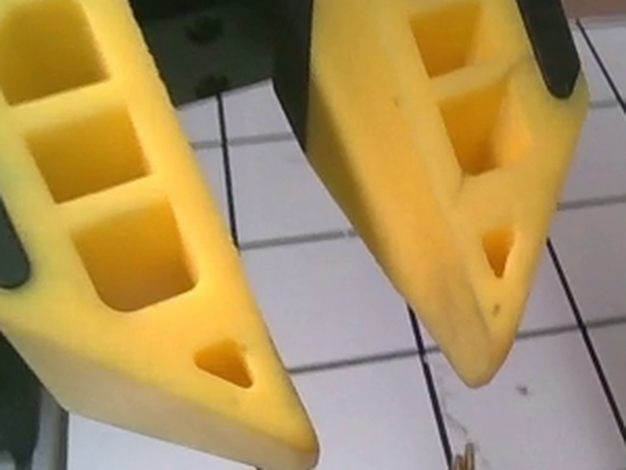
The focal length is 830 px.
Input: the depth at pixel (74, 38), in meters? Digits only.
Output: 0.10
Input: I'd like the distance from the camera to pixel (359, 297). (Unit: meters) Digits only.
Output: 0.51
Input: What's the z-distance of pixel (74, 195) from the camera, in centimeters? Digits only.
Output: 10
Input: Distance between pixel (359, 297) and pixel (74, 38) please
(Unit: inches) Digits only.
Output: 16
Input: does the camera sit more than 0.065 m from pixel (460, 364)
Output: yep
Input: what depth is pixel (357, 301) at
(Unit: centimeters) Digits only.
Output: 51
